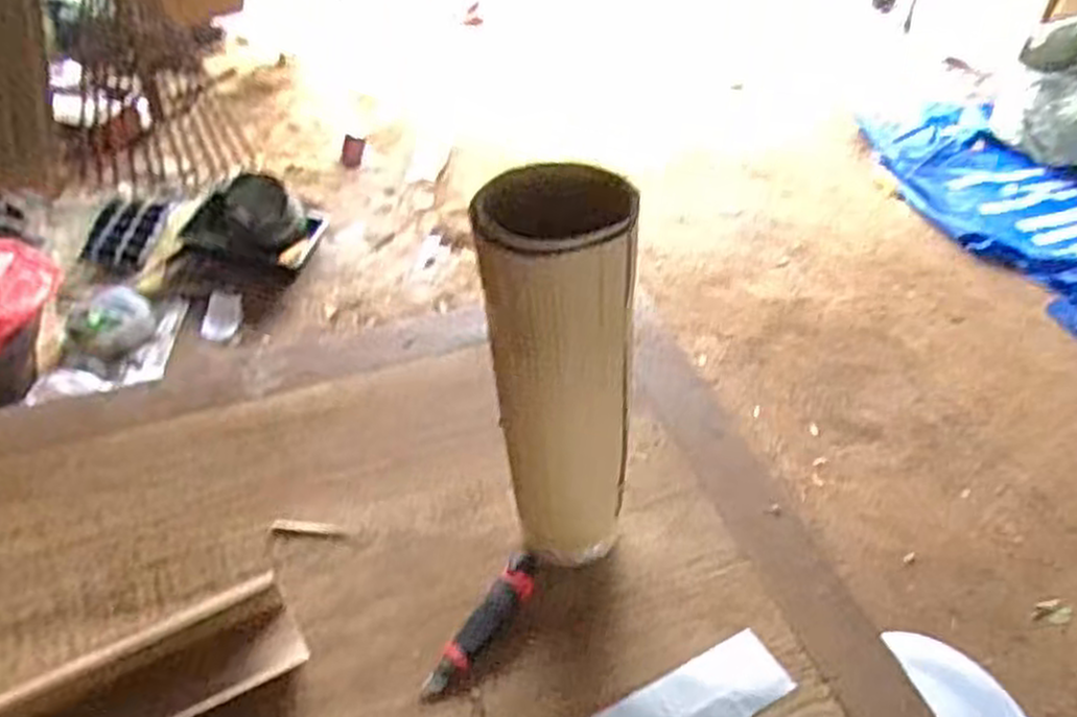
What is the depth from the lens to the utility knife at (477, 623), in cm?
85.5
